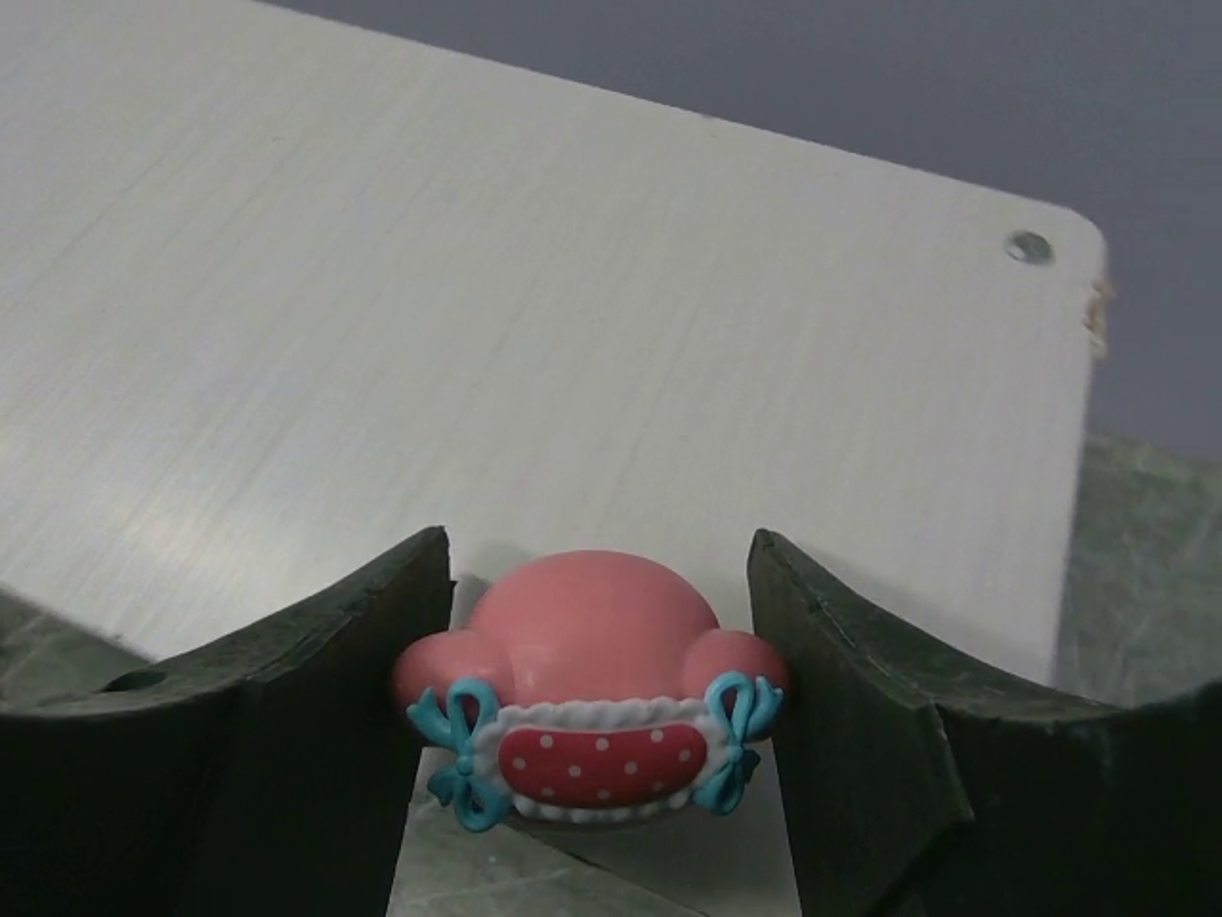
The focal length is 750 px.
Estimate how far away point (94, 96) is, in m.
0.235
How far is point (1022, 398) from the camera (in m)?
0.178
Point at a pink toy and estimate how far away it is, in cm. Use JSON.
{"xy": [604, 692], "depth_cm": 9.2}
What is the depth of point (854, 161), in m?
0.218
